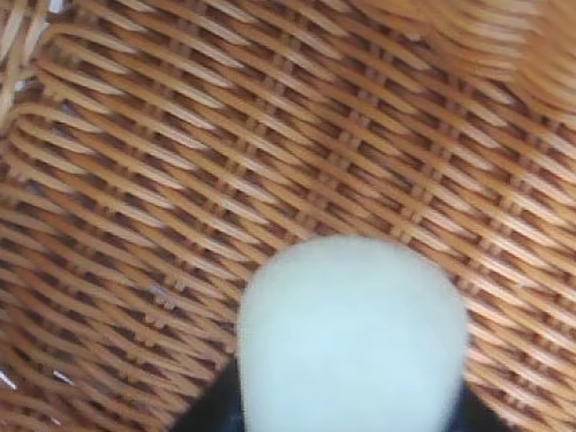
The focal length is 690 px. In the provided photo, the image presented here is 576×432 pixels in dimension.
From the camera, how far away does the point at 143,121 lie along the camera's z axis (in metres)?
0.167

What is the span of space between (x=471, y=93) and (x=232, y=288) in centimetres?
7.3

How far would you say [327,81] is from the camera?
0.162 meters

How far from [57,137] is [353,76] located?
0.236 ft

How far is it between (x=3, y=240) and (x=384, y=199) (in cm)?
9.3

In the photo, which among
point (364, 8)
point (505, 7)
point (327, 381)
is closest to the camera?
point (327, 381)

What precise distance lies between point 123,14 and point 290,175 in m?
0.054

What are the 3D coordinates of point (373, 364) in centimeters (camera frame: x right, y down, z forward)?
(1.1, 1.8, 8.5)

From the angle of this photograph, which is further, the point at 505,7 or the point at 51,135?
the point at 51,135

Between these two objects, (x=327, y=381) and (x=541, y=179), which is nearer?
(x=327, y=381)

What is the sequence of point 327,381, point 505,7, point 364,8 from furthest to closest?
point 364,8, point 505,7, point 327,381

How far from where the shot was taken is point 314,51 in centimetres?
16.2

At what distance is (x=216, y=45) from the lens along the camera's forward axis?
0.539 ft

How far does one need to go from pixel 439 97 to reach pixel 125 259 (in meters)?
0.084

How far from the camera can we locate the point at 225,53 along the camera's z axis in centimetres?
16.3

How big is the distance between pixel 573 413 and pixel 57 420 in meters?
0.125

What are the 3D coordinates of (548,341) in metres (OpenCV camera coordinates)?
(0.062, 0.030, 0.160)

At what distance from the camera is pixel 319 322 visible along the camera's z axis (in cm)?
8.6

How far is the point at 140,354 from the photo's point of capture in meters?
0.172

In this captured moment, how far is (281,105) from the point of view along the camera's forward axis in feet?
0.534

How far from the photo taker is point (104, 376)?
0.570 ft

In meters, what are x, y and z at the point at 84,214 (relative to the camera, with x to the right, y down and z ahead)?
(-0.049, 0.000, 0.171)
